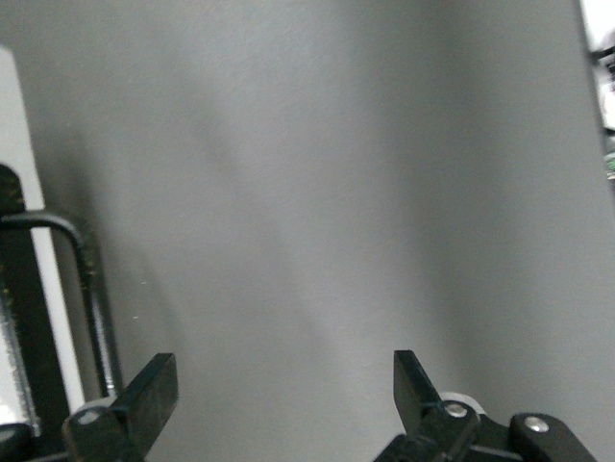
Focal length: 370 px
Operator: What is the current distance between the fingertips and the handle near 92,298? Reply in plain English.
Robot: From the end effector fingertips to the handle near 92,298 it is 0.099 m.
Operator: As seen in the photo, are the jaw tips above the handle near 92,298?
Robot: No.
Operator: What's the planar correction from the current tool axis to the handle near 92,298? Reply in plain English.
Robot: In the gripper's own frame, pointing the fingers straight at the handle near 92,298 calls for a shift of 0.093 m to the left and 0.031 m up.
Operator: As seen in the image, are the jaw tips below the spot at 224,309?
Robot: Yes.
